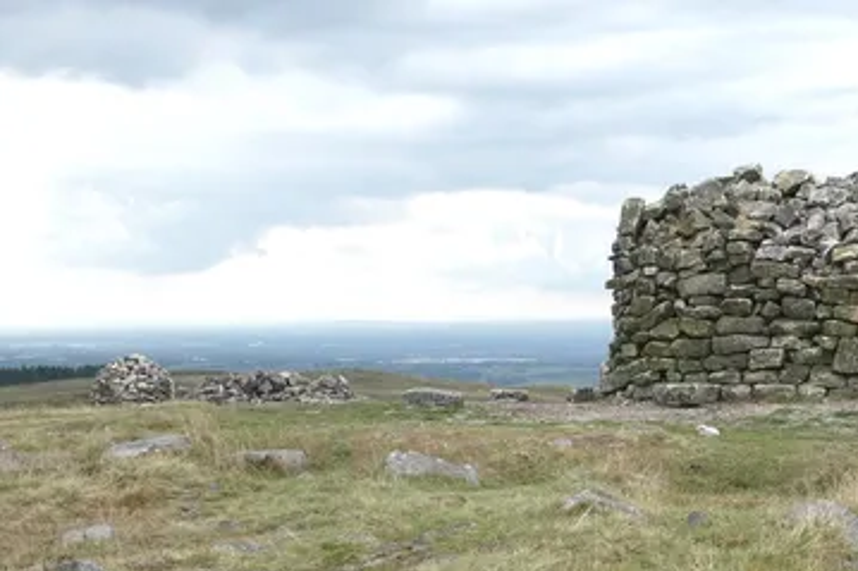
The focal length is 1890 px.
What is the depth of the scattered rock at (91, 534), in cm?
1170.0
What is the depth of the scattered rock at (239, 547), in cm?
1060.0
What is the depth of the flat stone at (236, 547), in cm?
1060.0
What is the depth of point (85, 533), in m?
11.650
